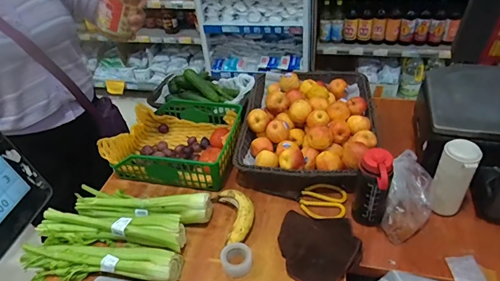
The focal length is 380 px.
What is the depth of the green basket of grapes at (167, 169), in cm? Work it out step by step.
Endpoints: (97, 142), (231, 158)
Actual size ≈ 35.3 cm
Apparent size = sqrt((231 - 97)^2 + (158 - 142)^2) = 135 px
Depth = focal length * actual size / apparent size = 380 * 35.3 / 135 = 99.4 cm
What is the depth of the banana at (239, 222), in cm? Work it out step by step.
Endpoints: (226, 189), (243, 241)
Actual size ≈ 11.8 cm
Apparent size = sqrt((243 - 226)^2 + (241 - 189)^2) = 55 px
Depth = focal length * actual size / apparent size = 380 * 11.8 / 55 = 81.5 cm
